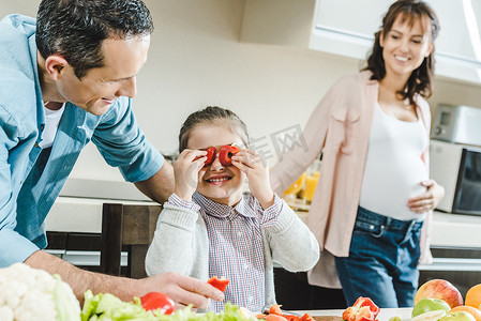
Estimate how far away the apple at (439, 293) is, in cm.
117.1
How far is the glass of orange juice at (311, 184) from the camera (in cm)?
253.5
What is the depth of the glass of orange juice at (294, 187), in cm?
249.4
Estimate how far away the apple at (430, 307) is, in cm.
107.6
